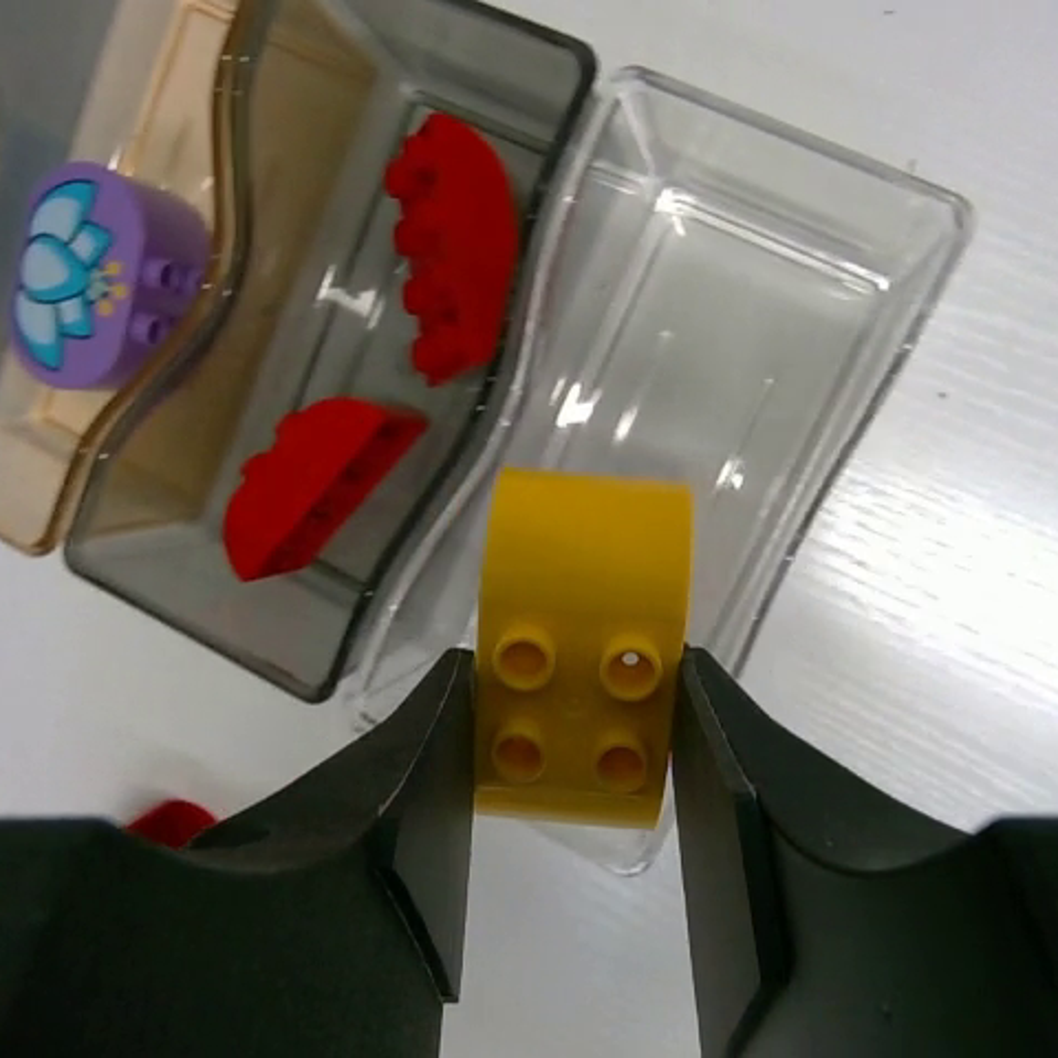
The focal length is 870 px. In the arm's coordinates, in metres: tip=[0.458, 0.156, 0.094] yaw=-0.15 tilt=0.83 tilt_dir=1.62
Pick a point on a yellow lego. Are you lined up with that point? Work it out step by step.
Yellow lego: at (587, 567)
Going straight down, the gripper lands at: (575, 665)
Gap right in the picture ≈ 0.006 m
Gap up in the picture ≈ 0.019 m
Picture right, in the arm's axes = (cos(yaw), sin(yaw)) = (cos(-0.15), sin(-0.15)) = (0.989, -0.149)
Picture up, in the arm's axes = (-sin(yaw), cos(yaw)) = (0.149, 0.989)
Move = gap right · picture right + gap up · picture up = 0.006 · (0.989, -0.149) + 0.019 · (0.149, 0.989) = (0.009, 0.018) m
Goal = tip + move = (0.458, 0.156) + (0.009, 0.018) = (0.467, 0.174) m
Distance to move = √(0.009² + 0.018²) = 0.02012 m
Lined up (within 0.02 m)? 0.02012 ≥ 0.02, so no
